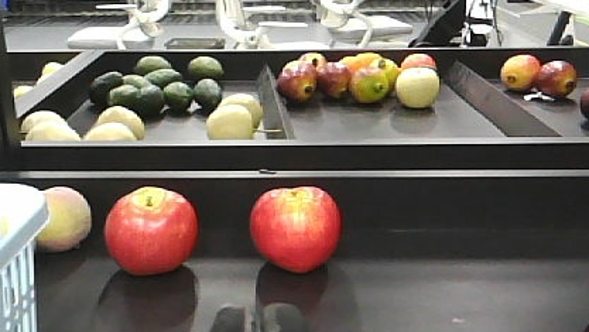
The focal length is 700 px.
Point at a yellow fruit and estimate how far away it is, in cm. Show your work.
Pixel: (69, 219)
Edges: (60, 250), (70, 188)
Size in pixels = √((70 − 60)² + (250 − 188)²) = 63 px
True size ≈ 7.3 cm
Distance from the camera = focal length × true size ÷ size in pixels = 700 × 7.3 ÷ 63 = 81.1 cm
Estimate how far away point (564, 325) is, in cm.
65.0
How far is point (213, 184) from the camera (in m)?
0.835
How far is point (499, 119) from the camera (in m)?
1.249
